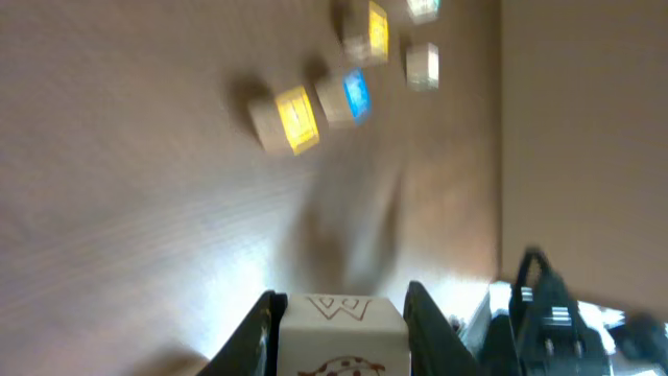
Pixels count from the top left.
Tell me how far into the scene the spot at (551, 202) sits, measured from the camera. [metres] 0.786
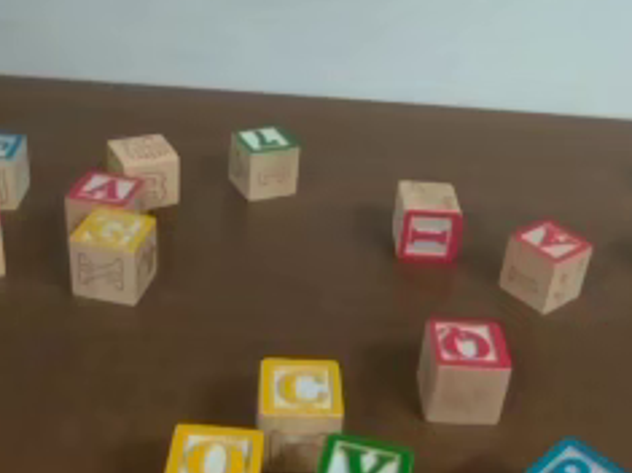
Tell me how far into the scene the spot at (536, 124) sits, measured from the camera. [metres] 0.618
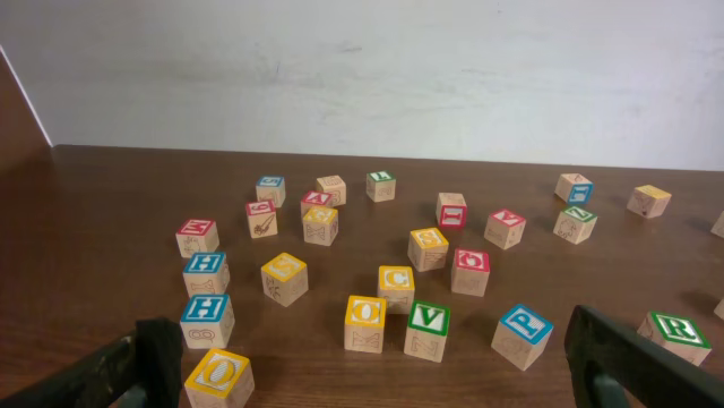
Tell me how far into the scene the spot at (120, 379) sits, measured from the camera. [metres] 0.071
